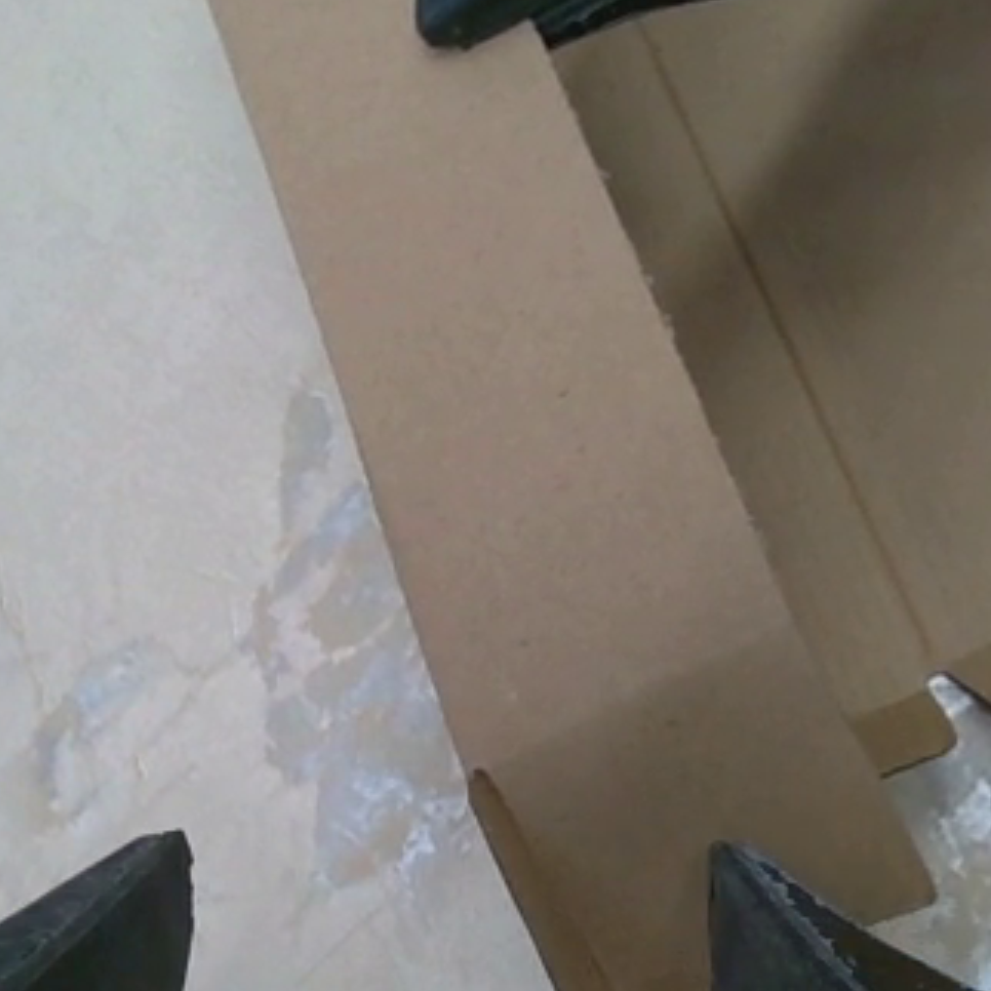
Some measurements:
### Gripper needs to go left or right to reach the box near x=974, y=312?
right

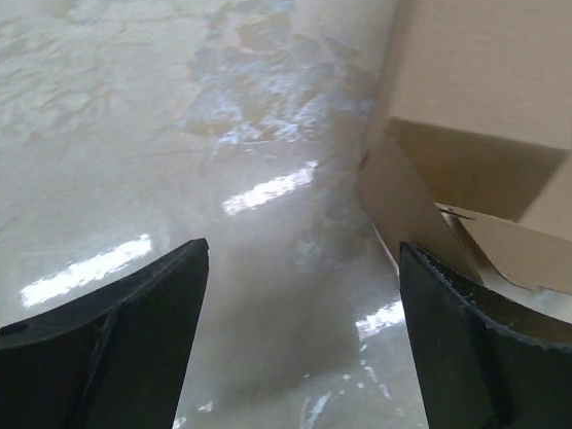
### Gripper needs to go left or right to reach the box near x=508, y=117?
right

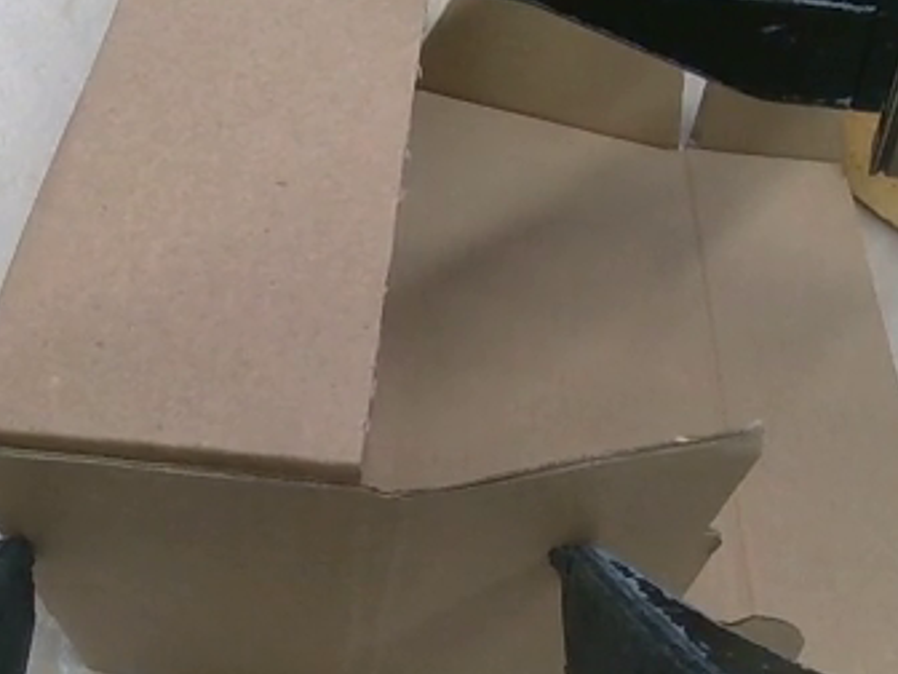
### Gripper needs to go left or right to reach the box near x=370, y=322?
right

